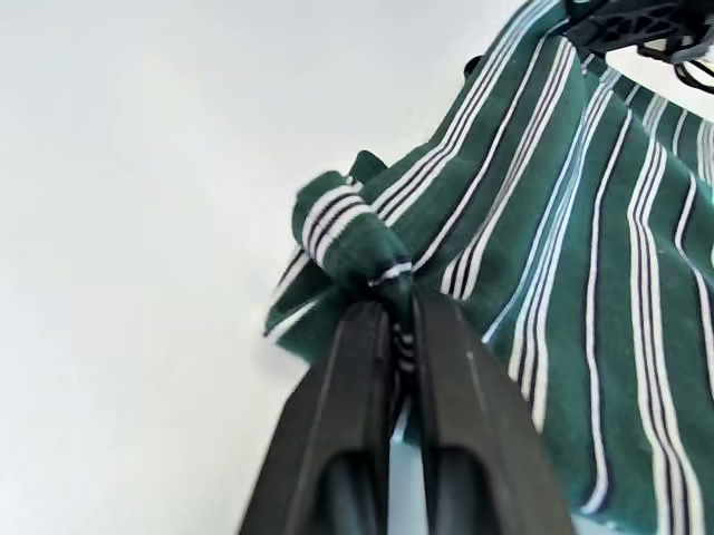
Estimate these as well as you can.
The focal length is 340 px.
Can you tell me whether the spot at [669, 190] or the spot at [679, 327] is closer to the camera?

The spot at [679, 327] is nearer the lens.

Depth of the spot at [599, 252] from the viewer?

Depth: 139 millimeters.

For my depth test, please say which of the spot at [447, 338] and the spot at [532, 19] is the farther object.

The spot at [532, 19] sits farther back.

Say the depth of the spot at [485, 70].

176 millimeters, roughly.

